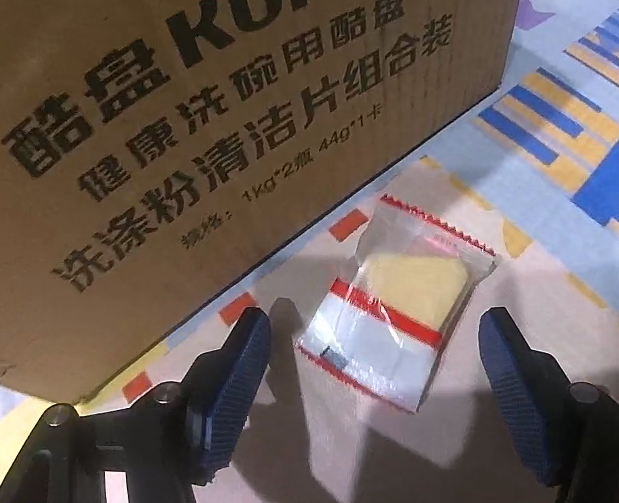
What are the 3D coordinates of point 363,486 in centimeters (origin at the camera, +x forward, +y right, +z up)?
(10.5, 1.3, -7.0)

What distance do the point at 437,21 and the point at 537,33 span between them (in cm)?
12.9

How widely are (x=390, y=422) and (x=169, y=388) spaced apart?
66 millimetres

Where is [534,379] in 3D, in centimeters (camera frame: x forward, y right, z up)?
(7.6, 4.8, -3.0)

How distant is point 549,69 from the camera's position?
16.2 cm

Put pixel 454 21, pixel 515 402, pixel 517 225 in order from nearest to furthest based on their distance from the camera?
1. pixel 515 402
2. pixel 454 21
3. pixel 517 225

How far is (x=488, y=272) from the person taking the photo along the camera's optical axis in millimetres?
124

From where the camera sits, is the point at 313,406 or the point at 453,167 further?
the point at 453,167

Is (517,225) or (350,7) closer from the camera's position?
(350,7)

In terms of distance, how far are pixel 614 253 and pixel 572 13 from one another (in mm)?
175

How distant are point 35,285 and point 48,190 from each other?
0.090 ft

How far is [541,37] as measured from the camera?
0.571 ft

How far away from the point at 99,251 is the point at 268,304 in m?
0.064

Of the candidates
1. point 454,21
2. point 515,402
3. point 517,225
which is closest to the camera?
point 515,402

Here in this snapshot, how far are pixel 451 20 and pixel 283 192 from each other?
0.075 m

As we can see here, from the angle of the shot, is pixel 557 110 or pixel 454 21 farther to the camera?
pixel 557 110

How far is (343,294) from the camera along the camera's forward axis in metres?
0.127

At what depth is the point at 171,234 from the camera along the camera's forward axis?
0.337ft

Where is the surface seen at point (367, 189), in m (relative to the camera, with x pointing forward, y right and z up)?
(0.150, 0.022, 0.023)

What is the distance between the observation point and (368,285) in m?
0.122

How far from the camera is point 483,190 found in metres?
0.140

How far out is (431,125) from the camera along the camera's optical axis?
0.476 feet

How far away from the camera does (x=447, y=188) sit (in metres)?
0.144
